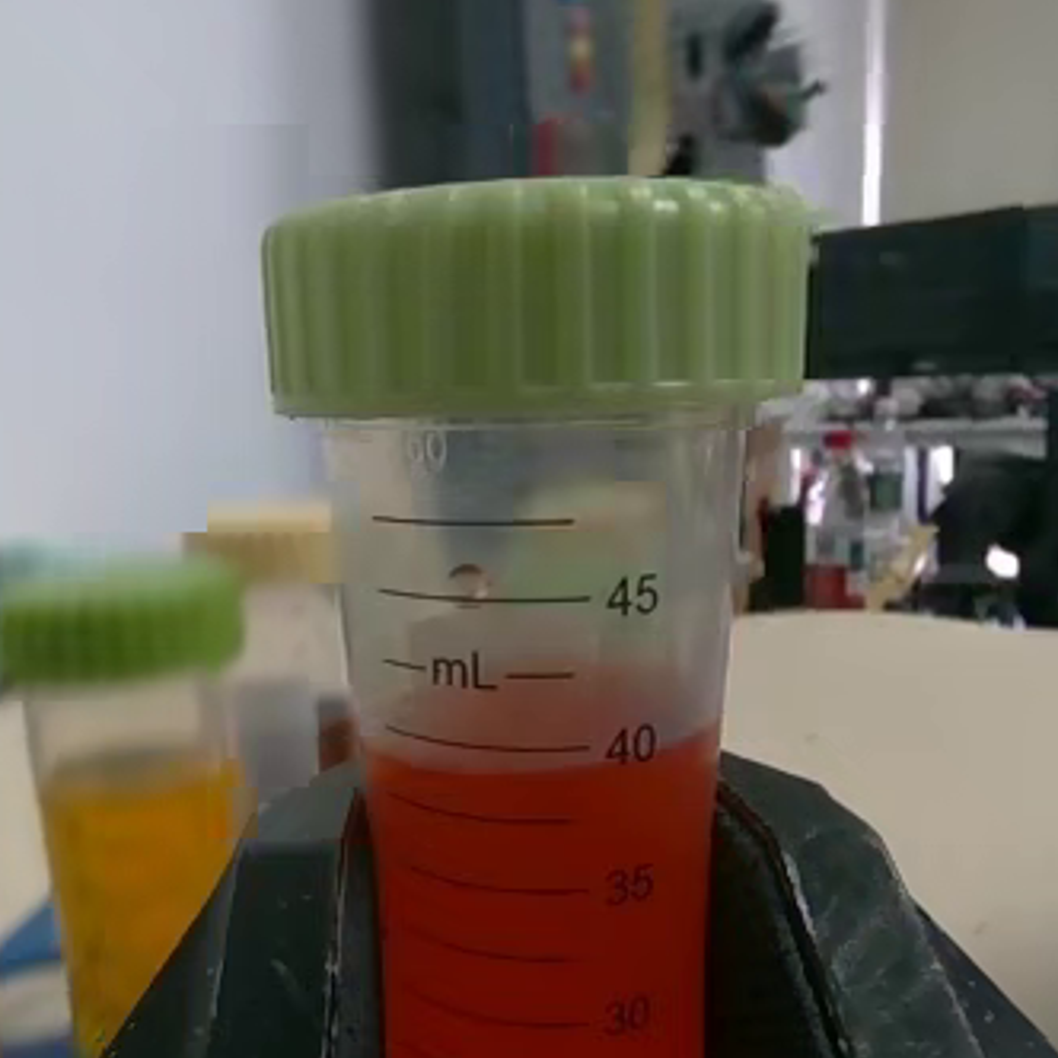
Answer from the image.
The estimate for the length of the green cap at (613, 294) is 32 millimetres.
A gripper closing on the green cap at (613, 294) needs an opening of about 12 millimetres.
Judging by eye, the green cap at (613, 294) is 66 millimetres from the camera.
